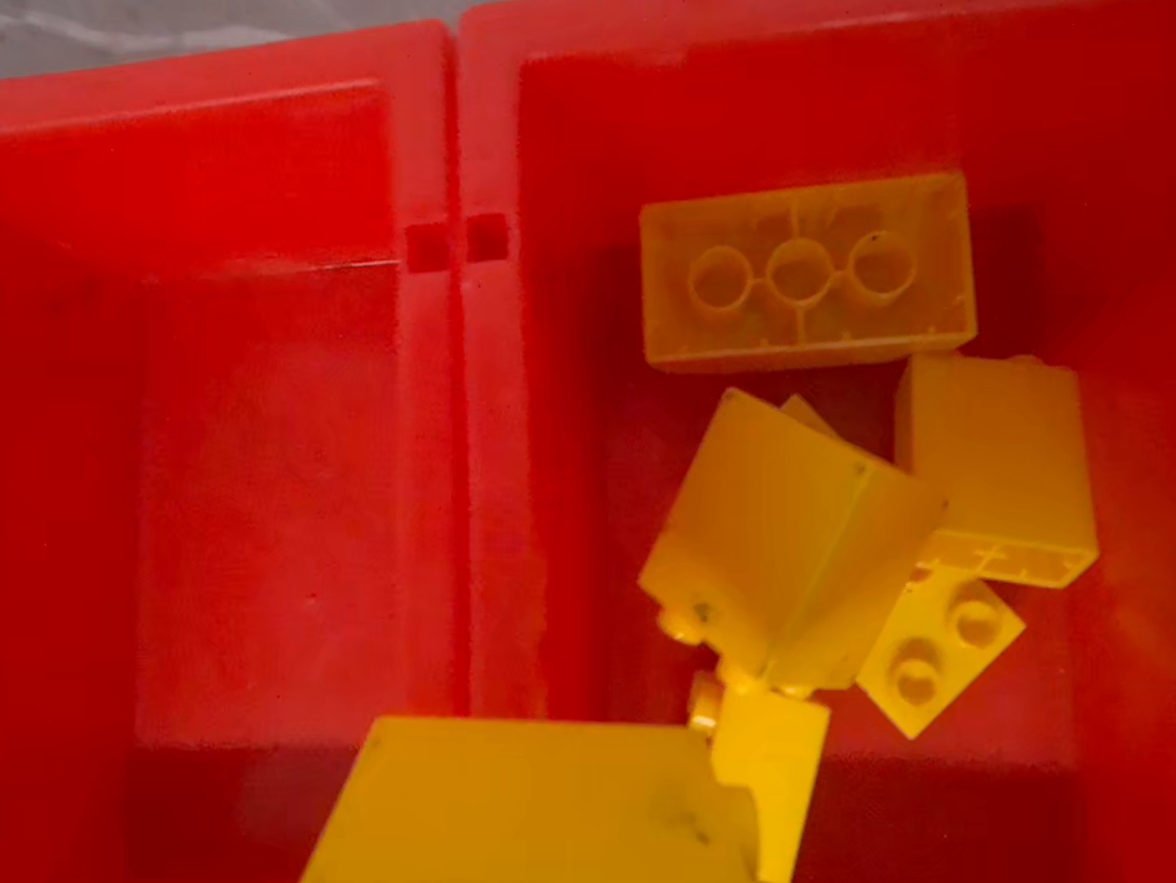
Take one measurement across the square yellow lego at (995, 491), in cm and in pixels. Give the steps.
Real size ~ 4.0 cm
Endpoints: (981, 360), (1006, 581)
Size in pixels = sqrt((1006 - 981)**2 + (581 - 360)**2) = 222 px
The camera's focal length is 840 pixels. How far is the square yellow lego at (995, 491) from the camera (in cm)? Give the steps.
Depth = focal length * real size / size in pixels = 840 * 4.0 / 222 = 15.1 cm
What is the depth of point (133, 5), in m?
0.233
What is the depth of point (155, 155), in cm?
15.2
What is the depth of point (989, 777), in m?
0.174
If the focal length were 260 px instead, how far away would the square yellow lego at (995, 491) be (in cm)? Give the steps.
Depth = focal length * real size / size in pixels = 260 * 4.0 / 222 = 4.7 cm
